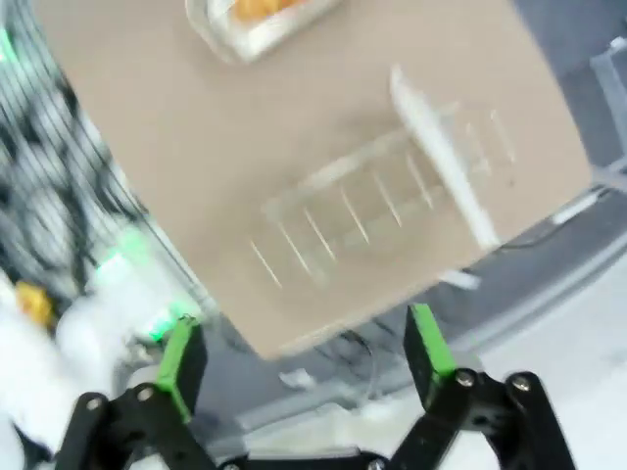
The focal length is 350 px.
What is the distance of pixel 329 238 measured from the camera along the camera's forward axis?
0.473 m

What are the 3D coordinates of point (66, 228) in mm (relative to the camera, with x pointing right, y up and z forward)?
(-527, 30, 635)

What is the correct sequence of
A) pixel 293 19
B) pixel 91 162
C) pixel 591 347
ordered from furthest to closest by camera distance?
pixel 591 347 > pixel 91 162 > pixel 293 19

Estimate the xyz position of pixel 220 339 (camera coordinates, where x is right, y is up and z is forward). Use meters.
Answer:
(-0.433, -0.453, 1.599)

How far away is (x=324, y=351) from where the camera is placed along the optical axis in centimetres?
160.5

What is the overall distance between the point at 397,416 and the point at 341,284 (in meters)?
1.233

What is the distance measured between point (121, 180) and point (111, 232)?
0.113 metres

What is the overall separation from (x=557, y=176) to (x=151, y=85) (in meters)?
0.585

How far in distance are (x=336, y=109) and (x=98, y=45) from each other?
36.8 cm

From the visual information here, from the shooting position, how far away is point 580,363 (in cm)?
106.8

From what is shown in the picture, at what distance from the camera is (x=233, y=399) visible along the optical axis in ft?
5.690

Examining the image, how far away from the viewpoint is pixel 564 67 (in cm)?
109.0

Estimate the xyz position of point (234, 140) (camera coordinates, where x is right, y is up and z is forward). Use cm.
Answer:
(-10.1, 13.1, 43.9)

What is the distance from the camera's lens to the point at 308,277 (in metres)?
0.493

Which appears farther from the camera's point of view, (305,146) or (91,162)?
(91,162)

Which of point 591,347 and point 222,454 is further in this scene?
point 222,454

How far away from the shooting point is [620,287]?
119.0 cm

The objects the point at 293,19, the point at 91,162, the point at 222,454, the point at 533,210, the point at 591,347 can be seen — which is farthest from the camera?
the point at 222,454

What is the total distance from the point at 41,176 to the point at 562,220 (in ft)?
5.972

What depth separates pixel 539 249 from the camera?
1378mm

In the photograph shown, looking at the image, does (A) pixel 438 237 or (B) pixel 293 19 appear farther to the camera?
(A) pixel 438 237

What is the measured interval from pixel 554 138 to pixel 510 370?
1226 millimetres

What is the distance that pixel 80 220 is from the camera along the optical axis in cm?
63.1
